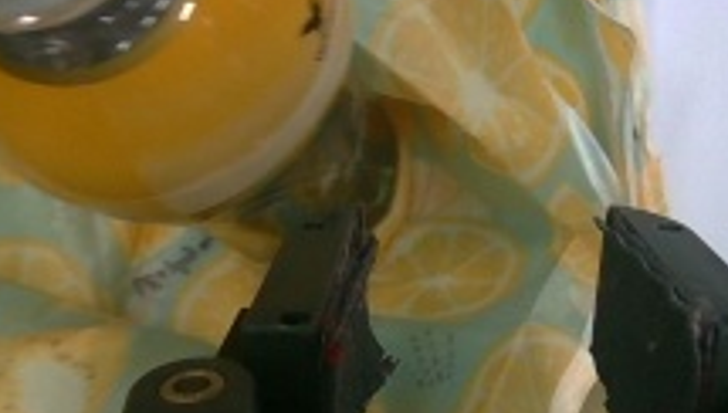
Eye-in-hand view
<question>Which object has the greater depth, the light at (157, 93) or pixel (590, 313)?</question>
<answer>pixel (590, 313)</answer>
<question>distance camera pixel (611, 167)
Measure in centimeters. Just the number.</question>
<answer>17.5</answer>
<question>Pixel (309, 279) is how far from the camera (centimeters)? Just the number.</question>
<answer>8.8</answer>
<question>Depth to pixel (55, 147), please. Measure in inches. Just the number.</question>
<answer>3.9</answer>
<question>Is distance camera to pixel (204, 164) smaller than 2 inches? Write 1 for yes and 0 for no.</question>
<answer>0</answer>
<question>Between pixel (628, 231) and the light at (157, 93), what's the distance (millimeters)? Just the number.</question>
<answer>64</answer>
